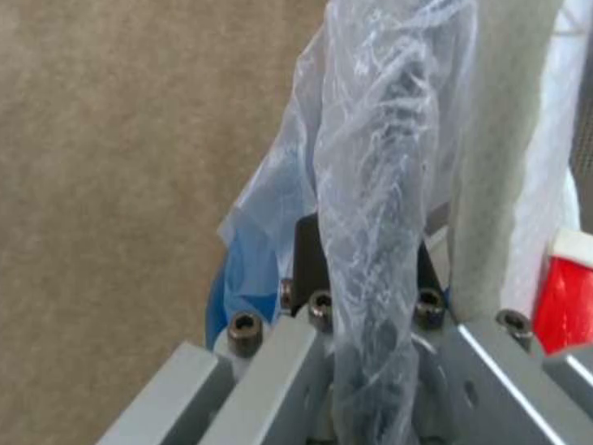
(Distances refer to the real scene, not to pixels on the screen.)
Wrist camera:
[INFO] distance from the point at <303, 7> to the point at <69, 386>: 42.0 centimeters
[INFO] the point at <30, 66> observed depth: 43.3 centimeters
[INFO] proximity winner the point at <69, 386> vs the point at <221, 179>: The point at <69, 386>
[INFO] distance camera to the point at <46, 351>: 35.3 centimeters
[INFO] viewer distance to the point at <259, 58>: 49.1 centimeters
